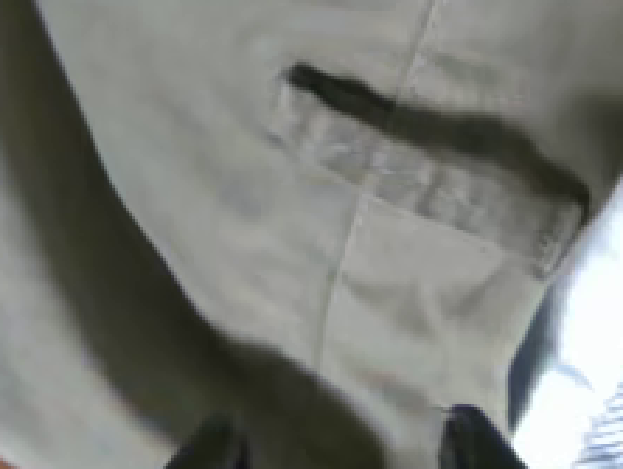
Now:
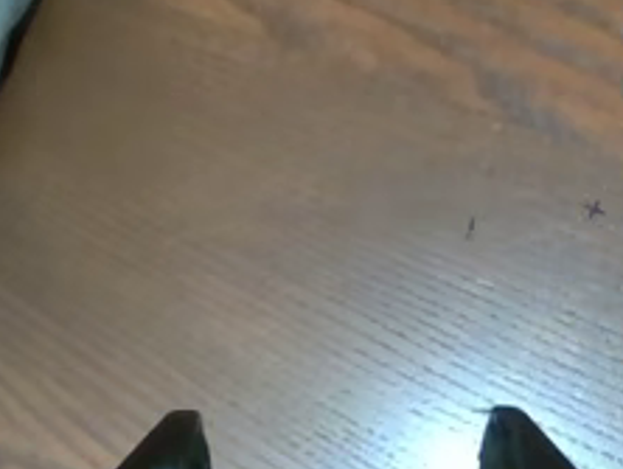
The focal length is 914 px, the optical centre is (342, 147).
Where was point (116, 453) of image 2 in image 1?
[23, 428]
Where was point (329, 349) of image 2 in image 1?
[261, 330]
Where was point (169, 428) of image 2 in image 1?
on the gripper
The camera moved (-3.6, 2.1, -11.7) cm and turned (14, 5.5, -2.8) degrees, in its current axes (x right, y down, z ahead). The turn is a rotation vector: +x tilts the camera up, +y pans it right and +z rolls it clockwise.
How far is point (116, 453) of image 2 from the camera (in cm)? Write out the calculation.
Match in image 1: (23, 428)
Lens distortion: small
Without the rotation = (23, 428) rotated by (-14, -5.5, 2.8) degrees = (-146, 696)
Shift in x = -146 − 116 = -262 px
Pixels from centre = -146 − 342 = -488 px
Depth = (focal length × move right − pixels from centre × move ahead) ÷ shift = (914 × (-3.6) − (-488) × (-11.7)) ÷ (-262) = (-3290.4 − 5709.6) ÷ (-262) = -9000 ÷ (-262) = 34.4 cm
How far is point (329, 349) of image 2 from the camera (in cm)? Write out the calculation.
Match in image 1: (261, 330)
Lens distortion: small
Without the rotation = (261, 330) rotated by (-14, -5.5, 2.8) degrees = (145, 577)
Shift in y = 577 − 349 = 228 px
Pixels from centre = 577 − 147 = 430 px
Depth = (focal length × move down − pixels from centre × move ahead) ÷ shift = (914 × 2.1 − 430 × (-11.7)) ÷ 228 = (1919.4 − (-5031)) ÷ 228 = 6950.4 ÷ 228 = 30.5 cm
